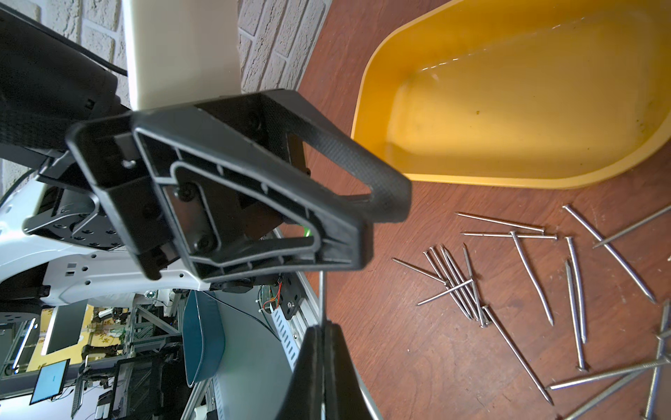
which is nearer, pixel <587, 321> or pixel <472, 99>
=> pixel <587, 321>
What's the distance to pixel <506, 374> from the camera position in mm?
=> ~205 mm
Distance, pixel <506, 374> to pixel <587, 321> in mm?
=> ~75 mm
Find the distance between pixel <78, 268> and the camera. Measure in mm.
=> ~318 mm
Now determine: pixel <302, 403> or pixel <384, 287>, which is farther from the camera?
=> pixel <384, 287>
How far is pixel <78, 268> away from pixel <460, 381> in mm?
=> ~482 mm
From where this photo was taken, how far away is pixel <460, 381> in mm?
=> ~230 mm
